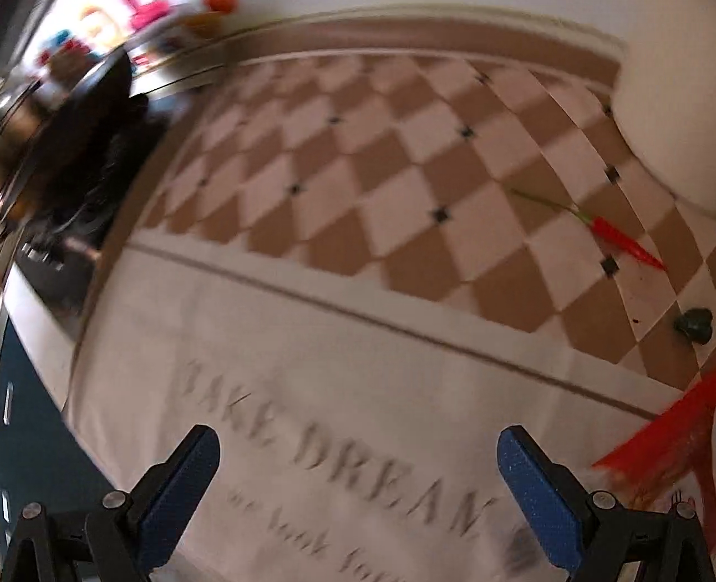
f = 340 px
1. the depth at pixel [543, 269]?
About 18.1 cm
2. i need the depth for pixel [564, 136]
About 20.5 cm
3. Along the viewing direction, how far away is pixel [121, 383]?
About 24.9 cm
4. How far does pixel [452, 252] lie from the point of view of this shot?
About 20.1 cm
5. How far off is pixel [110, 415] from whoever took this picture?
About 24.2 cm
